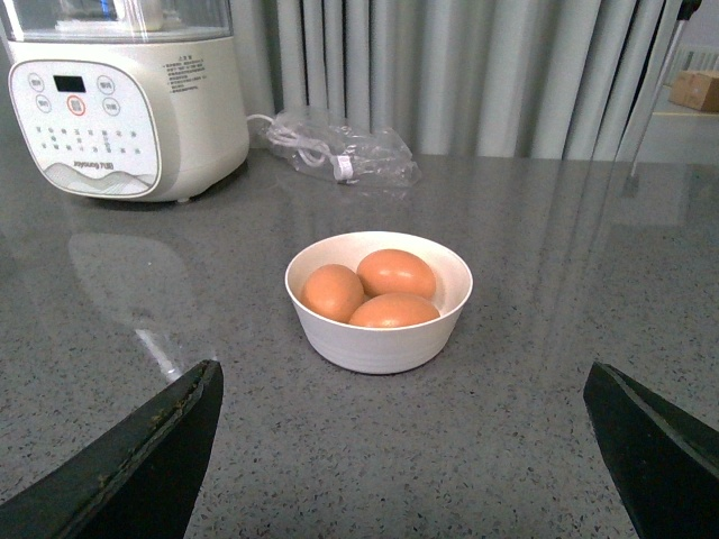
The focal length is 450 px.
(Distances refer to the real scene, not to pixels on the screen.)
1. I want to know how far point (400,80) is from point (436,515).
59.7 centimetres
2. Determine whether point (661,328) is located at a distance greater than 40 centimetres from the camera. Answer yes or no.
No
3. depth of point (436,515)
19.9 centimetres
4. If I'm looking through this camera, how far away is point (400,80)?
64.8 centimetres
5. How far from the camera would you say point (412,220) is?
47.5 centimetres
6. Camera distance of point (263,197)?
52.6 centimetres
